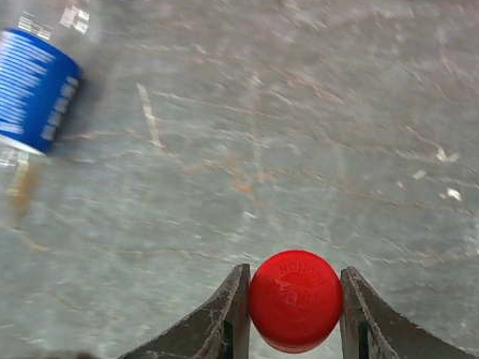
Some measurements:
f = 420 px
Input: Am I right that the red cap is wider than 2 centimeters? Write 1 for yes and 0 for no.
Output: 1
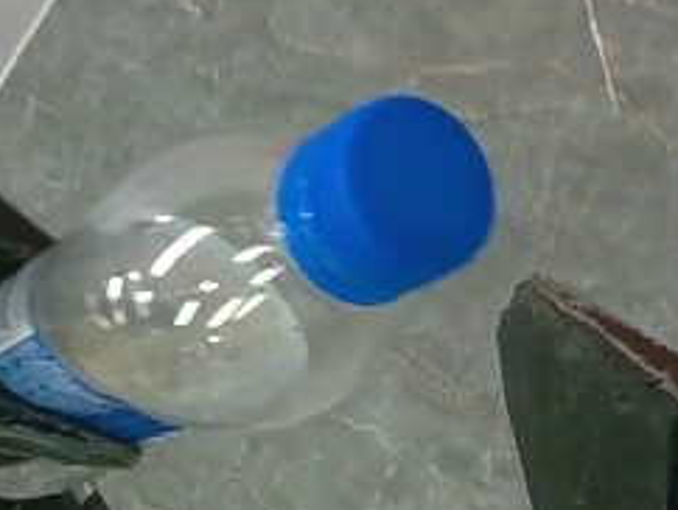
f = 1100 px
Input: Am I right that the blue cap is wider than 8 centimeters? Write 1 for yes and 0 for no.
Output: 0
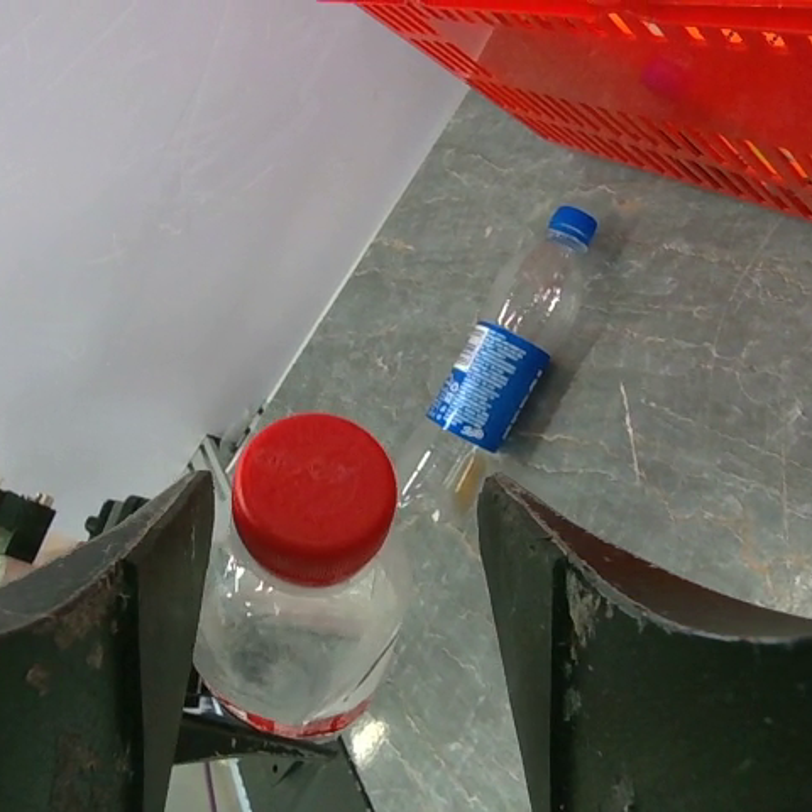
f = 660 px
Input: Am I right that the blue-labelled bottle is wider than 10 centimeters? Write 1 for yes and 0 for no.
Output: 0
